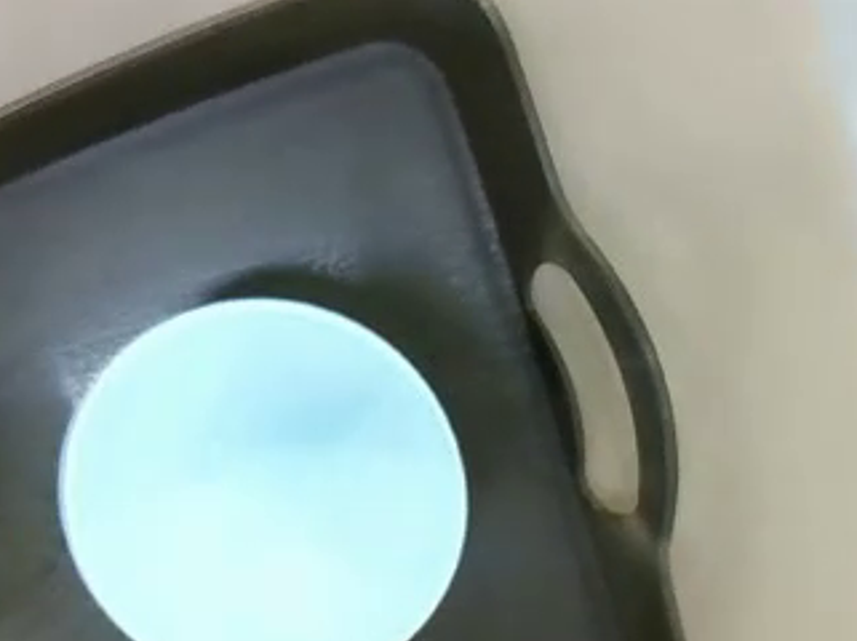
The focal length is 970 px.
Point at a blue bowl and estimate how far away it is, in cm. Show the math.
Location: (262, 495)
Edges: (74, 560), (454, 433)
Span in the image = sqrt((454 - 74)^2 + (560 - 433)^2) = 401 px
Physical span ≈ 11.6 cm
Distance = focal length * physical span / span in the image = 970 * 11.6 / 401 = 28.1 cm
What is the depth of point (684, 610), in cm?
34.1
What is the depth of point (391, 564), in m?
0.273
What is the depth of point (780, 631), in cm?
34.6
